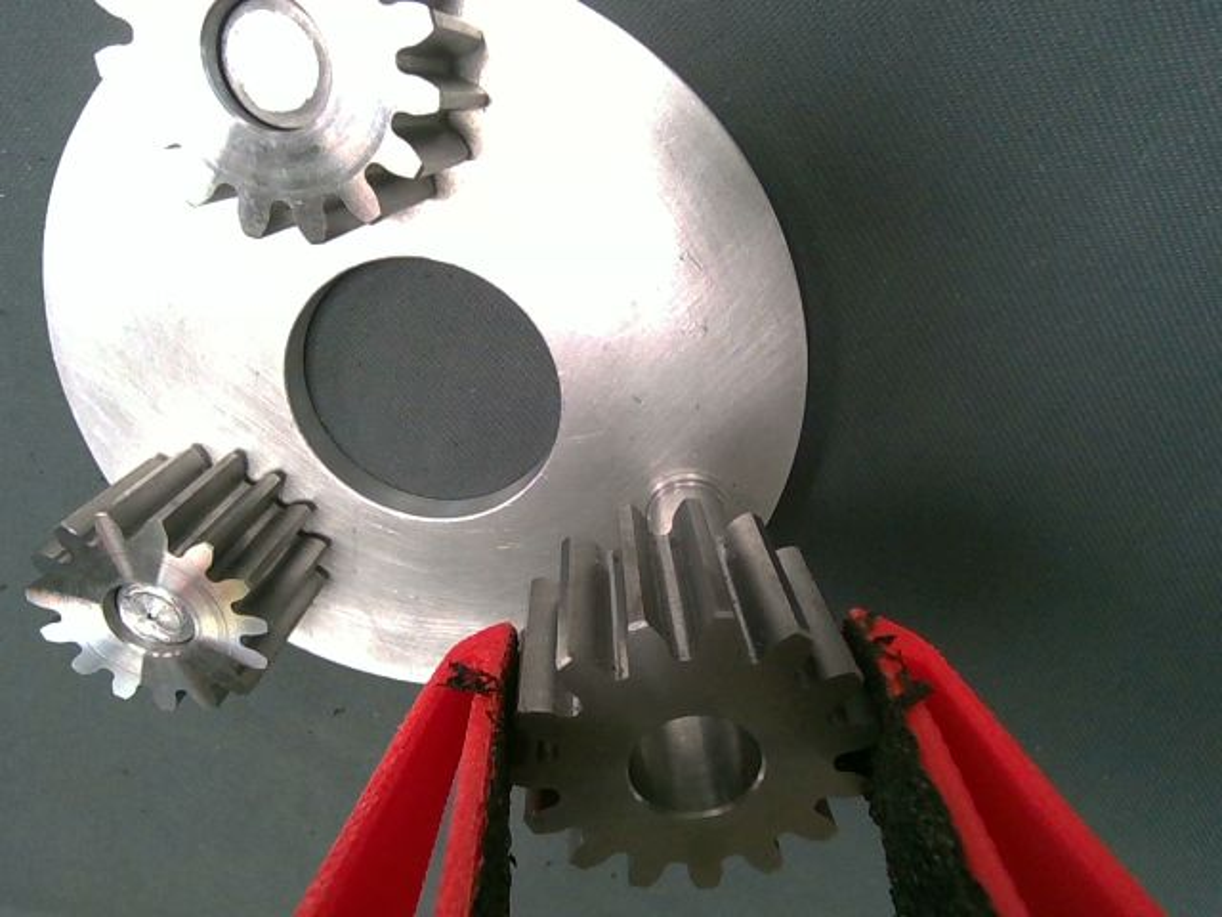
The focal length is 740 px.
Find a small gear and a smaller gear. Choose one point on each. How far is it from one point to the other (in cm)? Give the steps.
Small gear: pixel (180, 577), depth ≈ 12.2 cm
Smaller gear: pixel (694, 707), depth ≈ 7.9 cm
Gap across the image ≈ 8.2 cm
Depth gap = 12.2 - 7.9 = 4.3 cm
Distance = √(gap across the image² + depth gap²) = √(8.2² + 4.3²) = 9.3 cm
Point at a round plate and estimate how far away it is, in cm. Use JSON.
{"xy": [608, 205], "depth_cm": 11.6}
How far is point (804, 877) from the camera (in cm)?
19.3
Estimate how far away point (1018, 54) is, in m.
0.112
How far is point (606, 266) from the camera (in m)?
0.121
